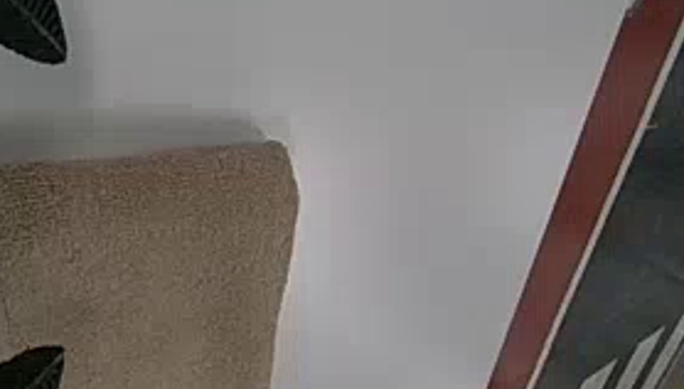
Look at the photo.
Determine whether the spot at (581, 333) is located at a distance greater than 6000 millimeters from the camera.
no

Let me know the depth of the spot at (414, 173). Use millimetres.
400 millimeters

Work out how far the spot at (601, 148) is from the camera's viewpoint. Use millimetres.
2788 millimeters

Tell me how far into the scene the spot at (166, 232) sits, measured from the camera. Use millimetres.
254 millimeters

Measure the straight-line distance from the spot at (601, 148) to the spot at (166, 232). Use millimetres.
2884 millimeters

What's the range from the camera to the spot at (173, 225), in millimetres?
255 millimeters

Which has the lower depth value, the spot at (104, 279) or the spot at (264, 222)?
the spot at (104, 279)

